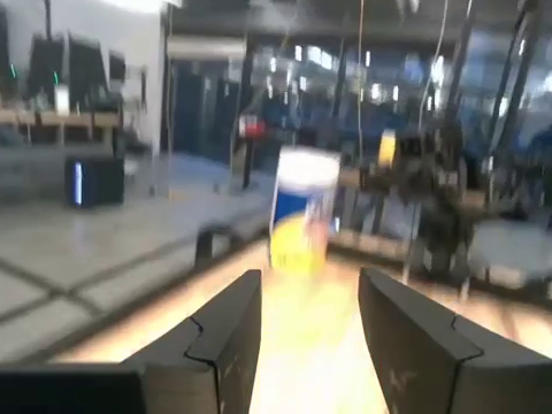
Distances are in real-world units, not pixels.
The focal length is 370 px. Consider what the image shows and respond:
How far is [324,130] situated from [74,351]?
174.40 inches

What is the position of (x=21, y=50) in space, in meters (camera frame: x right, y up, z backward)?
(-2.372, 1.463, -3.474)

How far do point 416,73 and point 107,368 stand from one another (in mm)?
4799

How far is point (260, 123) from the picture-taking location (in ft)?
15.705

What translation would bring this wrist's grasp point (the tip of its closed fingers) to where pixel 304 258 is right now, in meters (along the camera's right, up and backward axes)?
(0.038, -0.069, -0.543)

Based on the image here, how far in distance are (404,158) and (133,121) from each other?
446.1cm

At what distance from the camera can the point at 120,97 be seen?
4260mm

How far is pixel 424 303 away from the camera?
0.263 feet

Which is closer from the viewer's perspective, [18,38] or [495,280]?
[495,280]

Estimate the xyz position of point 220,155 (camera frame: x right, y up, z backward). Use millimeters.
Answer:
(-747, 688, -5031)

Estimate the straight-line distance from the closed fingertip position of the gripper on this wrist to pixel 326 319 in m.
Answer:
0.461

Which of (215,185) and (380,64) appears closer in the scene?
(380,64)

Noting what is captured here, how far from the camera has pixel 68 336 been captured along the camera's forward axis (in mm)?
415

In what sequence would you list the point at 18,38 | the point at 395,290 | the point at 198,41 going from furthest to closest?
the point at 198,41 > the point at 18,38 > the point at 395,290

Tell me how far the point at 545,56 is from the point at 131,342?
16.095 feet

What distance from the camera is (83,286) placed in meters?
2.207

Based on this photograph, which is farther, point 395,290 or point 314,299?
point 314,299

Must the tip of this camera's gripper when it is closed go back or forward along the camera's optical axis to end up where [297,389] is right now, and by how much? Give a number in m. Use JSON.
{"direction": "forward", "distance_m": 0.286}

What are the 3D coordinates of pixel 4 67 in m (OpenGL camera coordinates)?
(-2.467, 1.269, -3.384)

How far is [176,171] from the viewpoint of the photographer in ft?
16.573

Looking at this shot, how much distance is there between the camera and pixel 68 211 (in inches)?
135.31

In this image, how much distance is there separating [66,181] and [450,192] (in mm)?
3621

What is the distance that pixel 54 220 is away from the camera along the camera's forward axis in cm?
317.9

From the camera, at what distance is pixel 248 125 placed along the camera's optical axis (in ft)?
15.612

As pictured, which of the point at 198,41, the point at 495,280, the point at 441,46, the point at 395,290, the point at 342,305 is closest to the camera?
the point at 395,290

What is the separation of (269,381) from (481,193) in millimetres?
545

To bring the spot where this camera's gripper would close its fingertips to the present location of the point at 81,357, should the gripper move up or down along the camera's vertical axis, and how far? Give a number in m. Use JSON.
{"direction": "down", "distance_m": 0.144}
